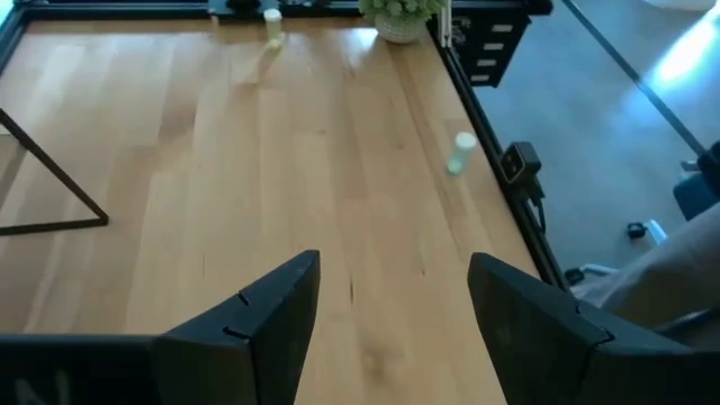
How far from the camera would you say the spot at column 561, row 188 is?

About 154.5 cm

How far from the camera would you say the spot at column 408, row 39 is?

About 68.6 cm

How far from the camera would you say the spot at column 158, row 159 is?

About 49.6 cm

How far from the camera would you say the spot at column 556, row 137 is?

About 174.7 cm

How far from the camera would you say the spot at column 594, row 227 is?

About 143.3 cm

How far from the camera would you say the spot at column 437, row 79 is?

About 65.6 cm

